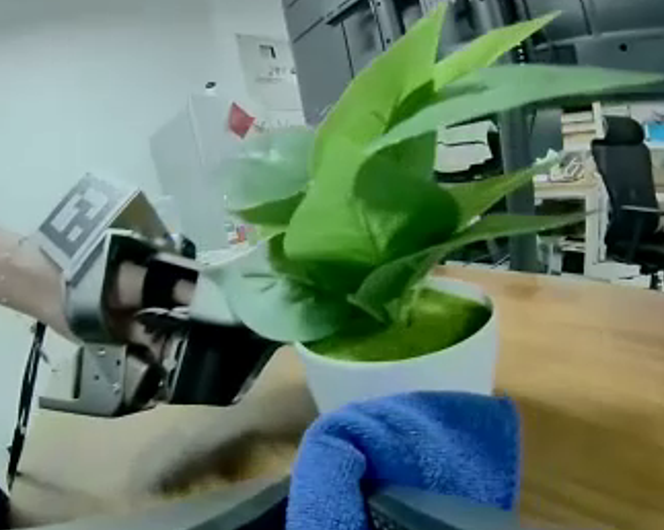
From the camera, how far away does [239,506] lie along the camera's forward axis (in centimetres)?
6.8

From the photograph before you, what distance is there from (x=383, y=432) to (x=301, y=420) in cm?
13.2

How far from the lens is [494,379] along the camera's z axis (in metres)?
0.20

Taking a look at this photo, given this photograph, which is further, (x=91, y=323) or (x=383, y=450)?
(x=91, y=323)

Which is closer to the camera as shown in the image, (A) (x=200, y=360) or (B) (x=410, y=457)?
(B) (x=410, y=457)

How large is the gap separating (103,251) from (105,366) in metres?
0.07

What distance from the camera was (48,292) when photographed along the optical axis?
6.36 inches

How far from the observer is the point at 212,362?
19.0 cm

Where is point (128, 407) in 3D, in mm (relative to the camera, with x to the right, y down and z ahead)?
(-121, 79, 150)

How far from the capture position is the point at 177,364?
0.599 feet

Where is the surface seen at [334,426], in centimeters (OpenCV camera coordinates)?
(0.1, 5.4, 9.5)

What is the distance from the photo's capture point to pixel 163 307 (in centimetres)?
17.6

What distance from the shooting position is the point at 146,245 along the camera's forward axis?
0.554 ft

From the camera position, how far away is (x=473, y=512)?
0.06 m

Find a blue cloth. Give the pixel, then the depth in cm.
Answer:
(379, 463), 8.9 cm

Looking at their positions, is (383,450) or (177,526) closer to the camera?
(177,526)

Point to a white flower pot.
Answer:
[401, 370]

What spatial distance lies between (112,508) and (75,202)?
208 mm
